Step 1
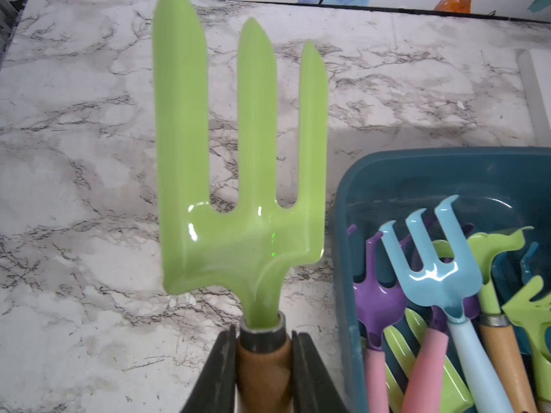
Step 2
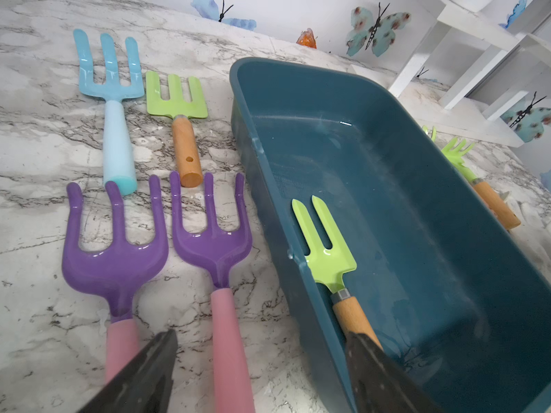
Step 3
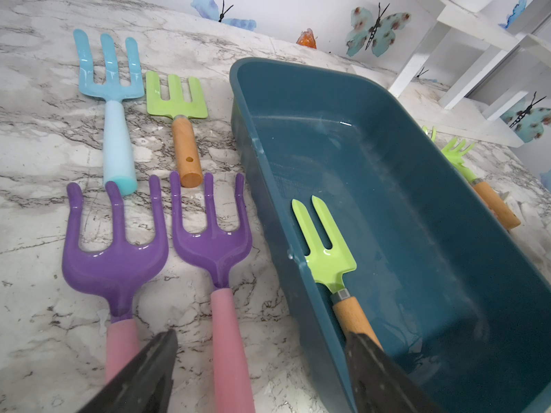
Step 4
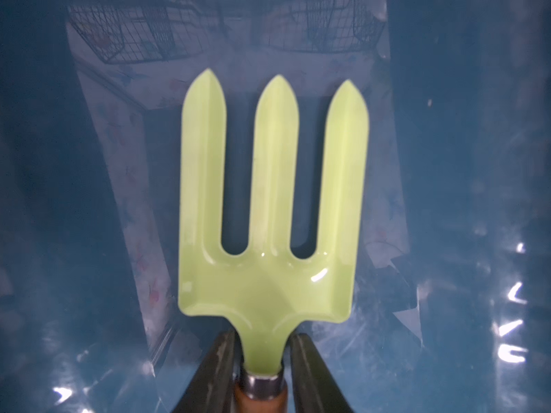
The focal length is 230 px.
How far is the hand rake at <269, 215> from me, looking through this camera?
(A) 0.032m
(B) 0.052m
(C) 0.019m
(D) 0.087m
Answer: D
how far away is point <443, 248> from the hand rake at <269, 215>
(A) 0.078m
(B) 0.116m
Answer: A
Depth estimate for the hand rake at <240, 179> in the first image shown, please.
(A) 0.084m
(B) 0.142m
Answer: A
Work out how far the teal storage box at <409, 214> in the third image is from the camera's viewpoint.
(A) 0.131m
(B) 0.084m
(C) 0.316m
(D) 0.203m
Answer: C
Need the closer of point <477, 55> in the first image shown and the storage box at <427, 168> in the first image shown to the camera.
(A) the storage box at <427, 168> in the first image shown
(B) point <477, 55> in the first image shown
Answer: A
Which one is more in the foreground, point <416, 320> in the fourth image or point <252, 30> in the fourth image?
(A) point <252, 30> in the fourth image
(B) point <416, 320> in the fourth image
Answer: A
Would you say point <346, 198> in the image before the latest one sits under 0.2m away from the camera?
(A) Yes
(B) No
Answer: B
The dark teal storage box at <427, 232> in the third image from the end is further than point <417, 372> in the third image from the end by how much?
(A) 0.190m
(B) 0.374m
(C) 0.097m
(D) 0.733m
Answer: C
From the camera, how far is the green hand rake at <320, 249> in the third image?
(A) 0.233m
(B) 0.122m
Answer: A
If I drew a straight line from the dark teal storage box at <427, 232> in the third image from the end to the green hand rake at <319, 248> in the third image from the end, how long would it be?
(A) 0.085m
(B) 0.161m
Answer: B
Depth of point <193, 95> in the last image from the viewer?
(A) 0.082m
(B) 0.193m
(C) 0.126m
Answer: A
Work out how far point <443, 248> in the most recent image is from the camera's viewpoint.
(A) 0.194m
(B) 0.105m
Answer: B
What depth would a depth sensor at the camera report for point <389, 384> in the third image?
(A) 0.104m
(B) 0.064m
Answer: B
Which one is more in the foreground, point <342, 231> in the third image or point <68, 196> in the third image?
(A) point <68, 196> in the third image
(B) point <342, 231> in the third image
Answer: A
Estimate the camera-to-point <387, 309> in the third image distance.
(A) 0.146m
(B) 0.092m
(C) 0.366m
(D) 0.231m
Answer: D
